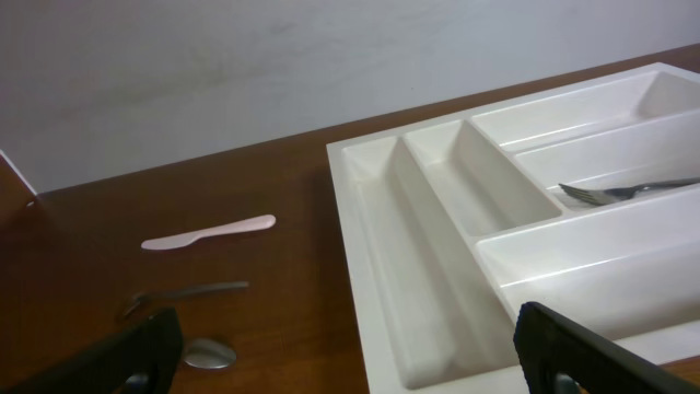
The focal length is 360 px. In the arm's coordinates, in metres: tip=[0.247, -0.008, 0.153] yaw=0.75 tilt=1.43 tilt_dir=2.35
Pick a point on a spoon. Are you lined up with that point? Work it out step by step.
Spoon: pixel (210, 355)
Spot straight below the gripper: below the picture
Gap right in the picture ≈ -0.144 m
Gap up in the picture ≈ 0.101 m
Picture right, in the arm's axes = (cos(yaw), sin(yaw)) = (cos(0.75), sin(0.75)) = (0.732, 0.682)
Picture up, in the arm's axes = (-sin(yaw), cos(yaw)) = (-0.682, 0.732)
Move = gap right × picture right + gap up × picture up = -0.144 × (0.732, 0.682) + 0.101 × (-0.682, 0.732) = (-0.174, -0.024) m
New position = tip + move = (0.247, -0.008) + (-0.174, -0.024) = (0.073, -0.032) m
Length of the move = √((-0.174)² + (-0.024)²) = 0.176 m
Lined up (within 0.02 m)? 0.176 ≥ 0.02, so no
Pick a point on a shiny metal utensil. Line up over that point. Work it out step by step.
Shiny metal utensil: pixel (598, 197)
Spot straight below the gripper: below the picture
Gap right in the picture ≈ 0.213 m
Gap up in the picture ≈ 0.221 m
Picture right, in the arm's axes = (cos(yaw), sin(yaw)) = (cos(0.75), sin(0.75)) = (0.732, 0.682)
Picture up, in the arm's axes = (-sin(yaw), cos(yaw)) = (-0.682, 0.732)
Move = gap right × picture right + gap up × picture up = 0.213 × (0.732, 0.682) + 0.221 × (-0.682, 0.732) = (0.005, 0.307) m
New position = tip + move = (0.247, -0.008) + (0.005, 0.307) = (0.252, 0.299) m
Length of the move = √(0.005² + 0.307²) = 0.307 m
Lined up to begin with (within 0.02 m)? 0.307 ≥ 0.02, so no
